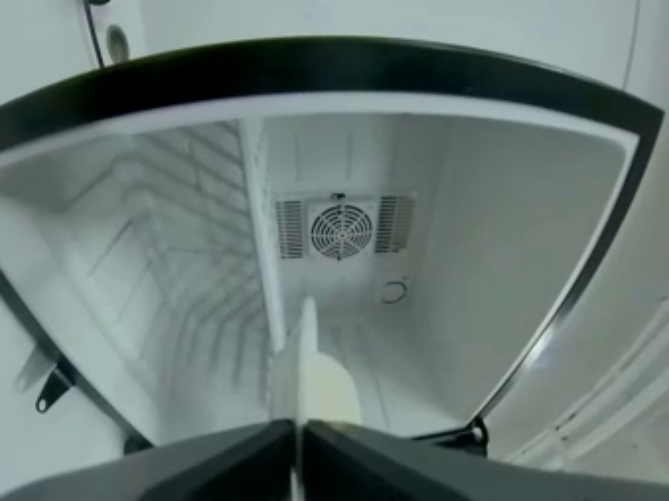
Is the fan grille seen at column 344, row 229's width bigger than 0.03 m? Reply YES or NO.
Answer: YES
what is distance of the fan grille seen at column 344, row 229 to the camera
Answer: About 14.8 in
